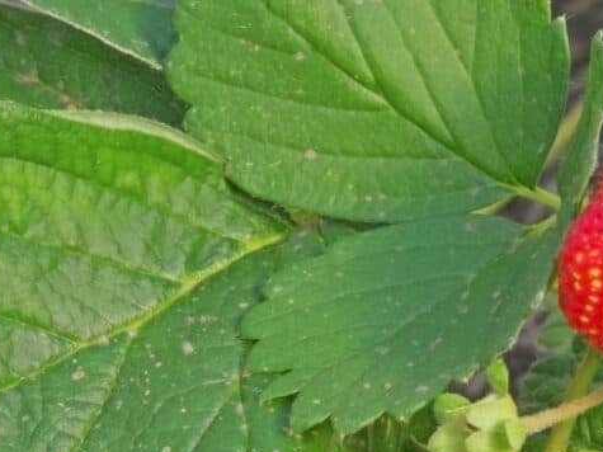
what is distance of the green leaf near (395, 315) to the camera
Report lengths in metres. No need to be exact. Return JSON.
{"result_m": 0.31}
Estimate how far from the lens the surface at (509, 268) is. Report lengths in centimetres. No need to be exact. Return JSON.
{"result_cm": 32}
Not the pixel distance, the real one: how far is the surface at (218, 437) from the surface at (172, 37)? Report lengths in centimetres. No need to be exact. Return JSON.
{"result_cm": 5}
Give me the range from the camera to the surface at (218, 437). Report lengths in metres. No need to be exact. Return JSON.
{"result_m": 0.31}
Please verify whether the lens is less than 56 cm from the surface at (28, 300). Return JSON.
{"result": true}
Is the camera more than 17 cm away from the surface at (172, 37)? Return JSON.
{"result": true}
